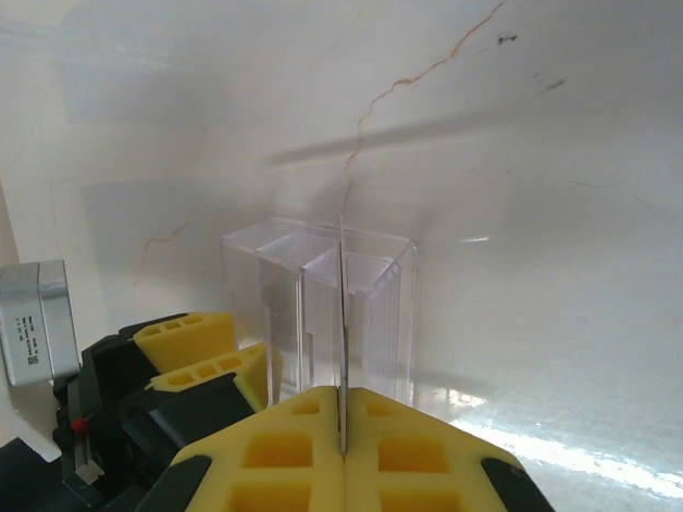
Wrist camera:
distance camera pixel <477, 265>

169 millimetres.

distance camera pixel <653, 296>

133 millimetres.

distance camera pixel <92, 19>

335 millimetres.

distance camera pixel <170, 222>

316 millimetres.

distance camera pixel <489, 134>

156 millimetres.

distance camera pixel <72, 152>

415 millimetres.

